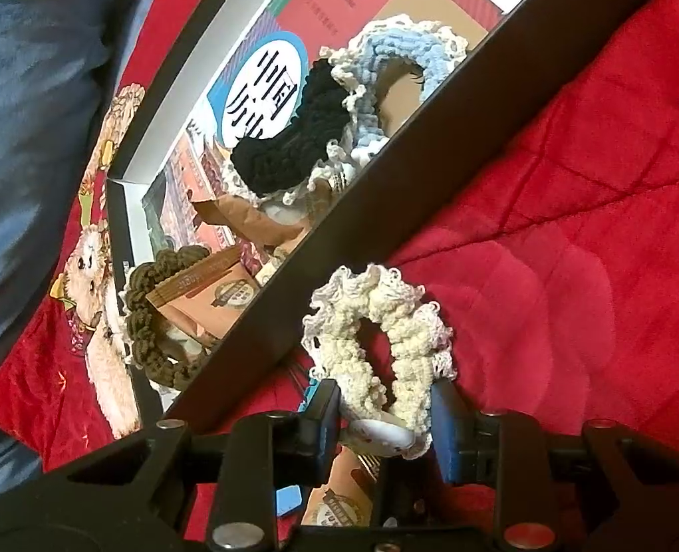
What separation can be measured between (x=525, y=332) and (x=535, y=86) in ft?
0.249

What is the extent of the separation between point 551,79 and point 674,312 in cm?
7.9

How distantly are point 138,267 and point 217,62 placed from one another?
153 millimetres

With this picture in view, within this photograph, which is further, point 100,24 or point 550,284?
point 100,24

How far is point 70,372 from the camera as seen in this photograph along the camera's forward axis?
0.488 m

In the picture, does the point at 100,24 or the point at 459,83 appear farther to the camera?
the point at 100,24

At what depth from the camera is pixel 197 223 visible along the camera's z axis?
30.0 cm

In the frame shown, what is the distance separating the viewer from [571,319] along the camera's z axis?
134mm

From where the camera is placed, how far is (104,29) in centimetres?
57.4

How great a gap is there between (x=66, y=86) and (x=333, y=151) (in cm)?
53.1

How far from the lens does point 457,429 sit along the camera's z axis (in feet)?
0.336

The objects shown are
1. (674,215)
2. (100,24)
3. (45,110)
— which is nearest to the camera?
(674,215)

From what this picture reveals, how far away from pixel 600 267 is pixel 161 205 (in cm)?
29.5

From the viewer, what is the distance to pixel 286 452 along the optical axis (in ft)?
0.321

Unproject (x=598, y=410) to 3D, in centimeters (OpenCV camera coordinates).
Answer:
(7.3, 3.8, 12.3)

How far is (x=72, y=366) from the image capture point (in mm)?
484

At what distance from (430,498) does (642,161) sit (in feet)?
0.402

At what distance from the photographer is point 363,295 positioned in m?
0.162

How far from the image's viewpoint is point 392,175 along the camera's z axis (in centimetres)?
15.1

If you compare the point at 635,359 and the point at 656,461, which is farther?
the point at 635,359

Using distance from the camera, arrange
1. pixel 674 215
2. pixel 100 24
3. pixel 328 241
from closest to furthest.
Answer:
pixel 674 215 → pixel 328 241 → pixel 100 24

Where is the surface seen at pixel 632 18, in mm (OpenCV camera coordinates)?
(88, -80, 118)

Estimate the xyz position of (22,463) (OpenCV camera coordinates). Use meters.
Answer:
(-0.498, 0.286, 0.614)
